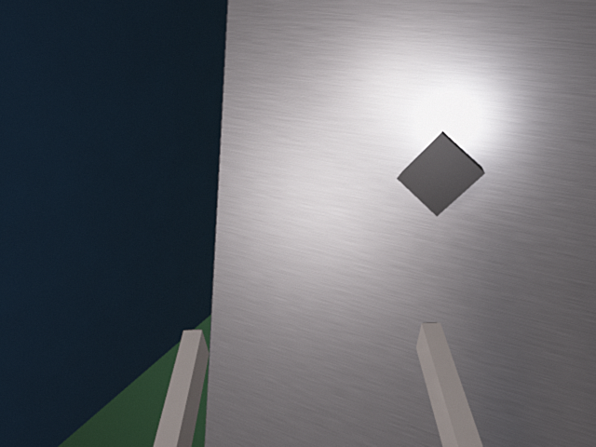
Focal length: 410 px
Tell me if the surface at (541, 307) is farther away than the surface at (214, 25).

No.

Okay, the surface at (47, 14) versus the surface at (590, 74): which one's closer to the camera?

The surface at (590, 74).

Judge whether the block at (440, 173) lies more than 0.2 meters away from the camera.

Yes.

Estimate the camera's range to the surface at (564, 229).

0.271 meters.

